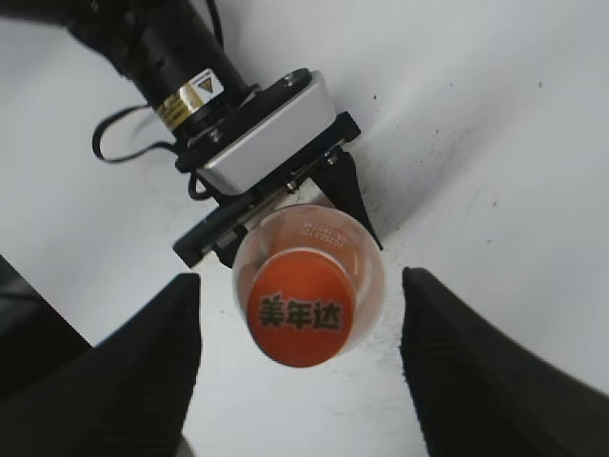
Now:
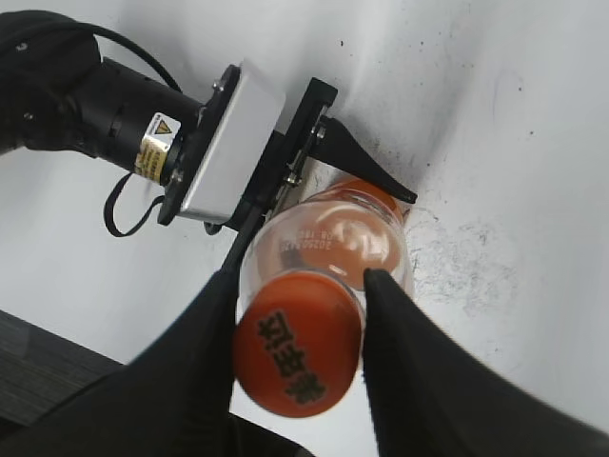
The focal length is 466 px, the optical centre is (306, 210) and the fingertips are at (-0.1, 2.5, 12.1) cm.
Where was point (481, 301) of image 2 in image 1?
[396, 360]
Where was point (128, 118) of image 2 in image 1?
[181, 59]
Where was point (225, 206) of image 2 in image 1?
[242, 182]
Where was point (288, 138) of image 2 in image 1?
[304, 151]
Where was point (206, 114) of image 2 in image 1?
[261, 96]
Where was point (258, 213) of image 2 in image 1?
[249, 201]
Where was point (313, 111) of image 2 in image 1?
[333, 140]
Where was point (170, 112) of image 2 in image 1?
[220, 75]
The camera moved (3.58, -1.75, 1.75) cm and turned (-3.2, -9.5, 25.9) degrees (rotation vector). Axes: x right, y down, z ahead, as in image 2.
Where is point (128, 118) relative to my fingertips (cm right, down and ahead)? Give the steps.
Match in image 1: (181, 59)
Lens distortion: small
Corrected for the turn = (181, 59) rotated by (3.2, 9.5, -25.9) degrees = (200, 89)
Parallax in x = 200 - 128 = 72 px
Pixels from centre = 200 - 306 = -106 px
Depth = (focal length * move right - pixels from centre * move ahead) / parallax = (466 * 3.58 - (-106) * 1.75) / 72 = (1668.28 - (-185.5)) / 72 = 1853.78 / 72 = 25.7 cm
Right of the camera = (x - centre x) * depth / focal length = (128 - 306) * 25.7 / 466 = -9.8 cm
Down from the camera = (y - centre y) * depth / focal length = (118 - 210) * 25.7 / 466 = -5.1 cm
From the fingertips = (right, down, depth) - fingertips = (-9.8, -5.1, 25.7) - (-0.1, 2.5, 12.1) = (-9.7, -7.6, 13.6) cm
If I closed now, would that point be between the fingertips? no
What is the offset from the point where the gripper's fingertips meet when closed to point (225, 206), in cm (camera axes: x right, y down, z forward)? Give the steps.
Match in image 1: (242, 182)
Lens distortion: small
Corrected for the turn = (242, 182) rotated by (3.2, 9.5, -25.9) degrees = (305, 171)
Parallax in x = 305 - 225 = 80 px
Pixels from centre = 305 - 306 = -1 px
Depth = (focal length * move right - pixels from centre * move ahead) / parallax = (466 * 3.58 - (-1) * 1.75) / 80 = (1668.28 - (-1.75)) / 80 = 1670.03 / 80 = 20.9 cm
Right of the camera = (x - centre x) * depth / focal length = (225 - 306) * 20.9 / 466 = -3.6 cm
Down from the camera = (y - centre y) * depth / focal length = (206 - 210) * 20.9 / 466 = -0.2 cm
From the fingertips = (right, down, depth) - fingertips = (-3.6, -0.2, 20.9) - (-0.1, 2.5, 12.1) = (-3.5, -2.7, 8.8) cm
If I closed now, would that point be between the fingertips? no
